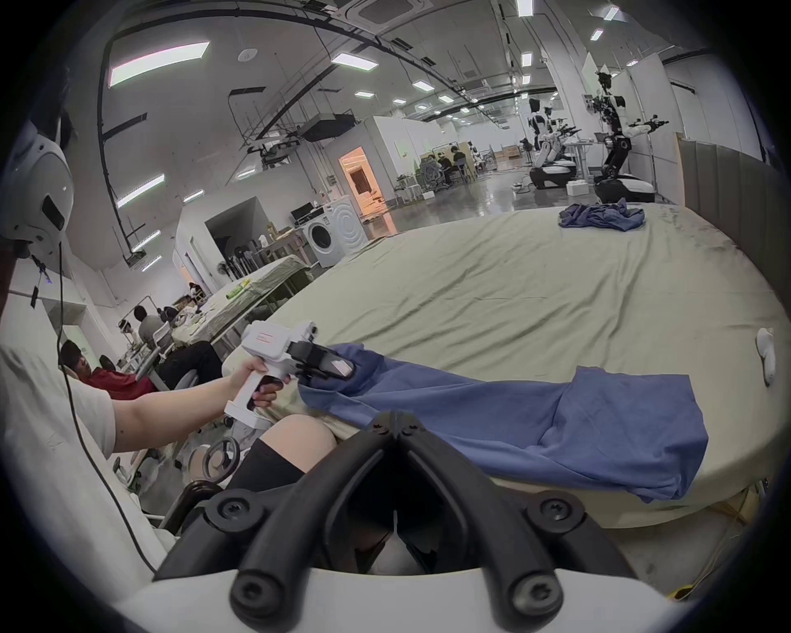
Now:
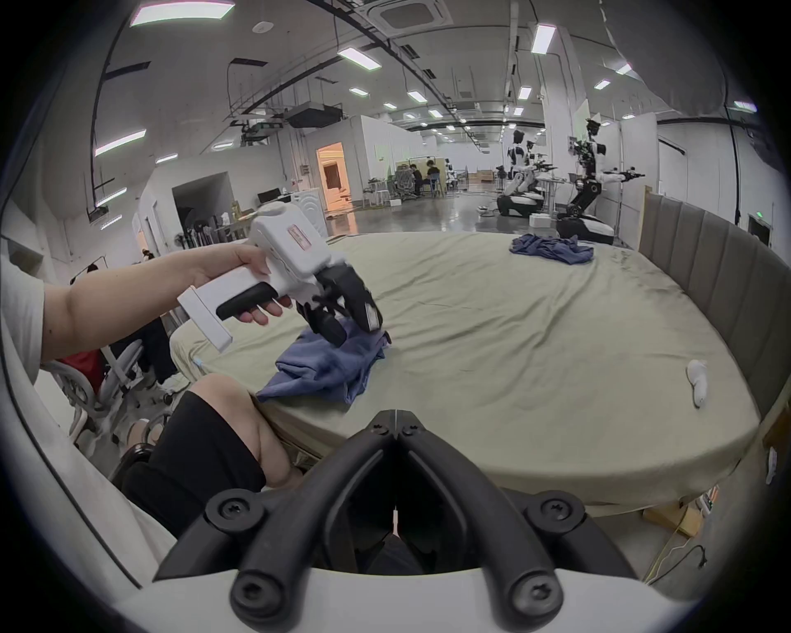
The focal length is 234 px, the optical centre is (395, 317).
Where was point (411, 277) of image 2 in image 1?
[462, 271]
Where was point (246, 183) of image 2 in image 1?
[277, 203]
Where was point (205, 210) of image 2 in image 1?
[243, 236]
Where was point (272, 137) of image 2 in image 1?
[292, 155]
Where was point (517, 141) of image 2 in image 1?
[534, 110]
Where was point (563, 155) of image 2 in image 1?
[583, 115]
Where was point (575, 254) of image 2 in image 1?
[627, 218]
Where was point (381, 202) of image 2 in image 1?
[414, 197]
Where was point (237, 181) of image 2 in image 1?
[268, 203]
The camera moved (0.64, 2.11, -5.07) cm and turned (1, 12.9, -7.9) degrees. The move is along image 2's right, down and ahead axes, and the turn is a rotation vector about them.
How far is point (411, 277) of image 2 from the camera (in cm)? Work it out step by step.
In image 1: (462, 271)
Lens distortion: small
With the camera's turn undone = (462, 271) rotated by (-1, -12.9, 7.9) degrees = (413, 283)
Disparity in y = 283 − 277 = 6 px, too small to triangulate
Depth ≈ 72.7 cm
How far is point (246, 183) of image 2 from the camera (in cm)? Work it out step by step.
In image 1: (277, 203)
Lens distortion: too large to triangulate
Depth ≈ 558.6 cm
